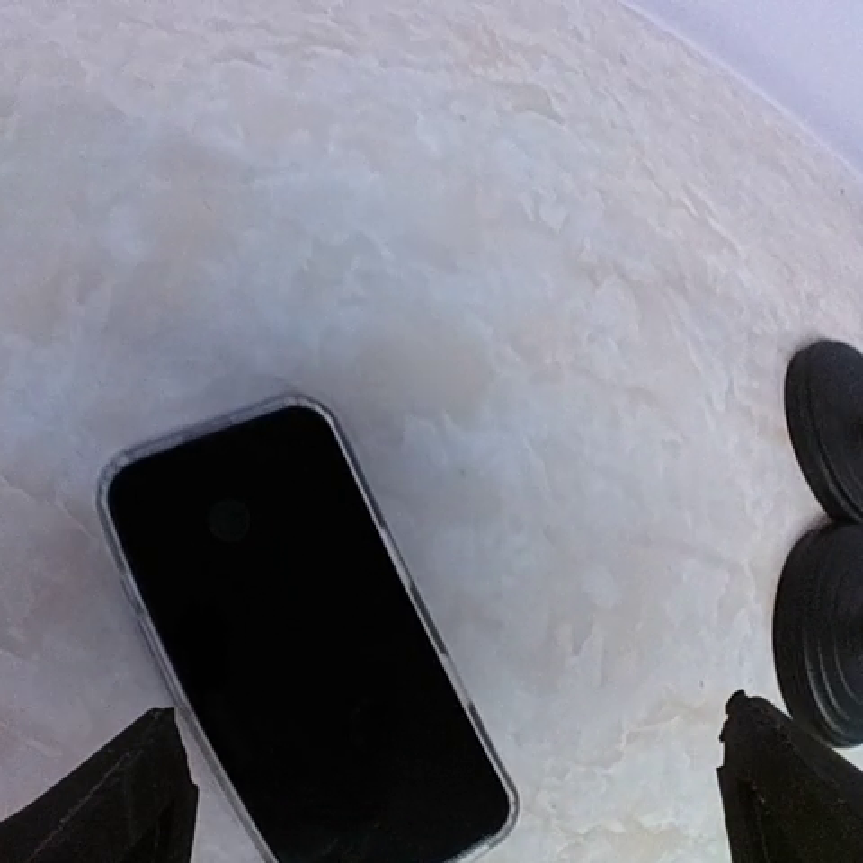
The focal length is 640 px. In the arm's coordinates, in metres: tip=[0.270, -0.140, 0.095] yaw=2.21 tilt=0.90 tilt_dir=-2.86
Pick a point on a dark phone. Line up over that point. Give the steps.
Dark phone: pixel (351, 750)
Going straight down, the gripper lands at: (334, 711)
Gap right in the image ≈ 0.005 m
Gap up in the image ≈ -0.011 m
Image right, in the arm's axes = (cos(yaw), sin(yaw)) = (cos(2.21), sin(2.21)) = (-0.597, 0.803)
Image up, in the arm's axes = (-sin(yaw), cos(yaw)) = (-0.803, -0.597)
Move = gap right · image right + gap up · image up = 0.005 · (-0.597, 0.803) + (-0.011) · (-0.803, -0.597) = (0.006, 0.011) m
Target = tip + move = (0.270, -0.140) + (0.006, 0.011) = (0.276, -0.129) m
Length of the move = √(0.006² + 0.011²) = 0.013 m
Lined up before the move (within 0.02 m)? 0.013 < 0.02, so yes
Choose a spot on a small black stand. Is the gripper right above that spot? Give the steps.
Small black stand: pixel (847, 628)
Going straight down, the gripper lands at: (334, 711)
Gap right in the image ≈ 0.228 m
Gap up in the image ≈ 0.014 m
Image right, in the arm's axes = (cos(yaw), sin(yaw)) = (cos(2.21), sin(2.21)) = (-0.597, 0.803)
Image up, in the arm's axes = (-sin(yaw), cos(yaw)) = (-0.803, -0.597)
Move = gap right · image right + gap up · image up = 0.228 · (-0.597, 0.803) + 0.014 · (-0.803, -0.597) = (-0.147, 0.175) m
Target = tip + move = (0.270, -0.140) + (-0.147, 0.175) = (0.123, 0.035) m
Length of the move = √((-0.147)² + 0.175²) = 0.229 m
Lined up (within 0.02 m)? 0.229 ≥ 0.02, so no
